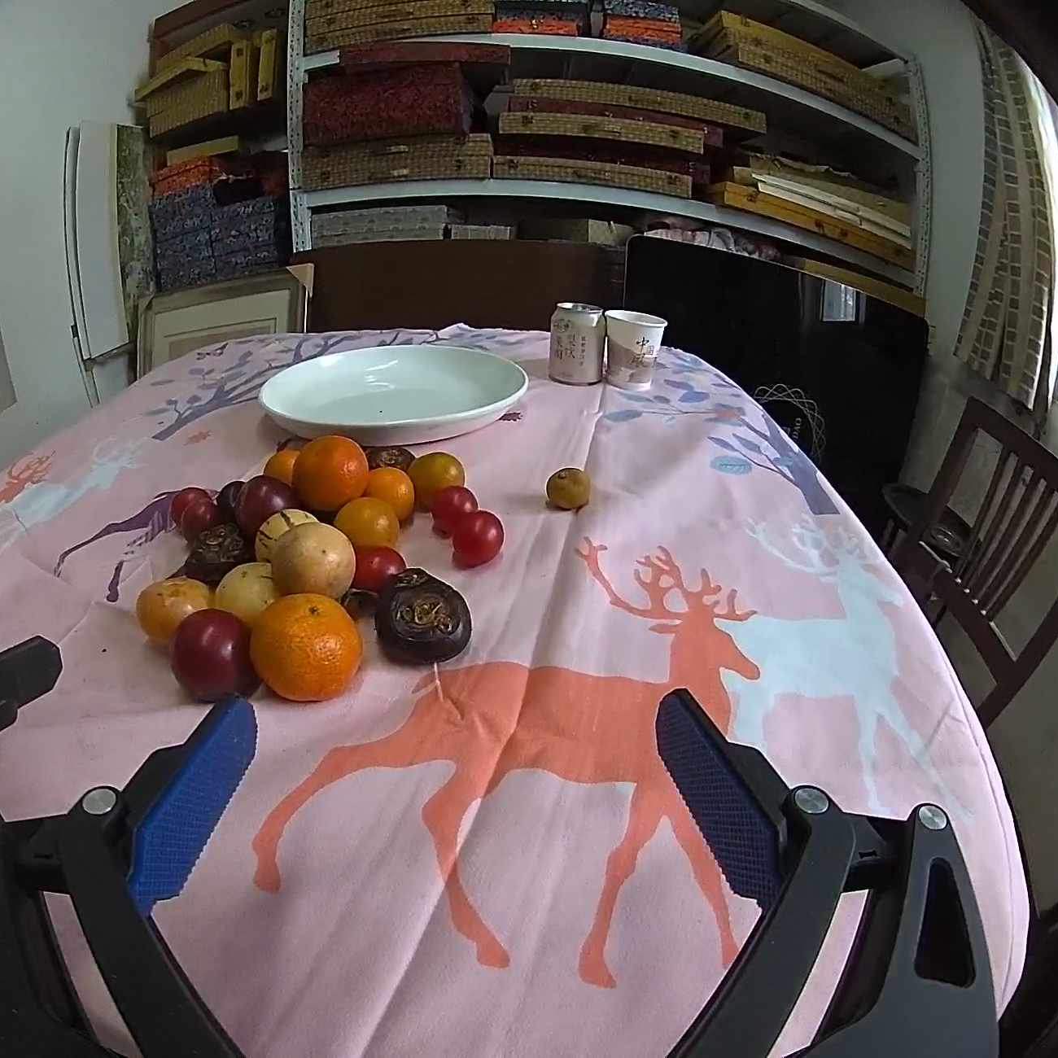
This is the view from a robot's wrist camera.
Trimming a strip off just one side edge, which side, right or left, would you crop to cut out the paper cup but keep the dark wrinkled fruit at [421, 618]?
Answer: right
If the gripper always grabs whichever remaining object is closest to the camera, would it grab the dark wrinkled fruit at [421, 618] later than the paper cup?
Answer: no
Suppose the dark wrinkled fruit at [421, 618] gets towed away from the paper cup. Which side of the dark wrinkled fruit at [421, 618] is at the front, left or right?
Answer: left
